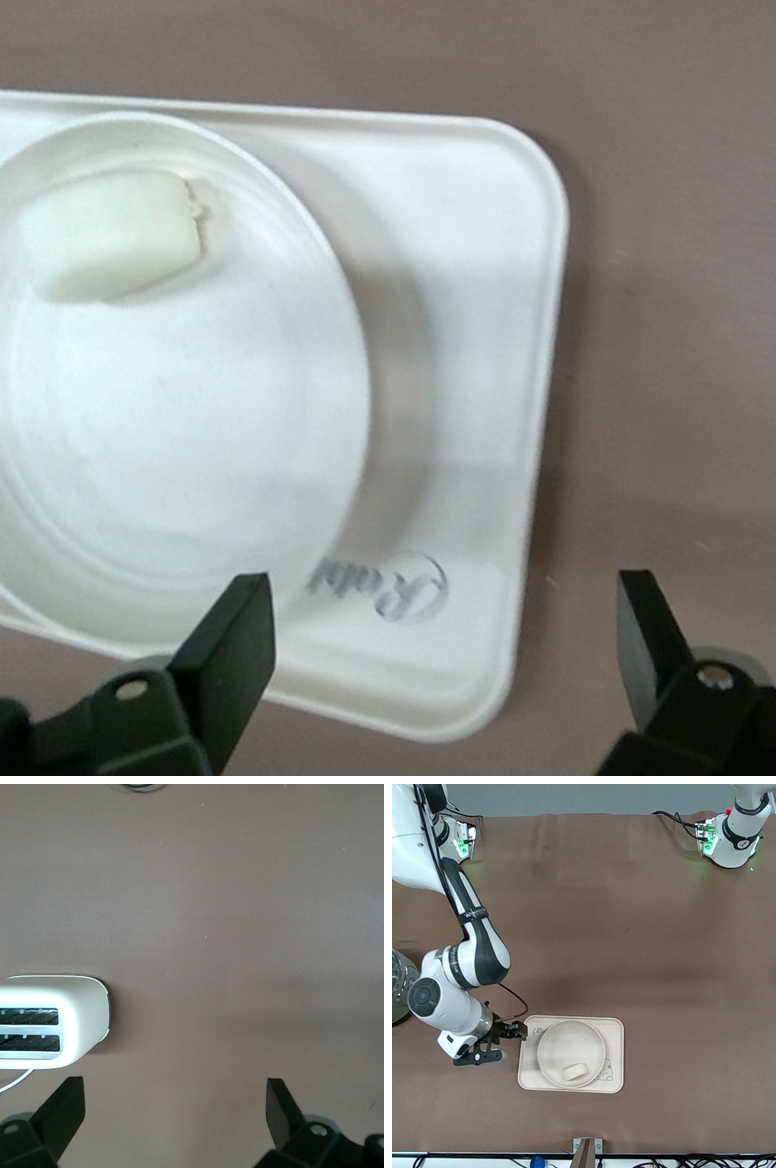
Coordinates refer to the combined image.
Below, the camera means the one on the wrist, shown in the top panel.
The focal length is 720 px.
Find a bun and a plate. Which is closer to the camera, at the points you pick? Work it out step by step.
Bun: at (108, 237), depth ≈ 24.7 cm
Plate: at (137, 445), depth ≈ 28.8 cm
Depths: 24.7 < 28.8
Closer: bun
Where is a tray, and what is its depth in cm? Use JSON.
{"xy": [497, 445], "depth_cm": 25.4}
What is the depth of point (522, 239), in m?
0.25
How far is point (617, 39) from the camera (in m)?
0.24
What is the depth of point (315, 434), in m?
0.27
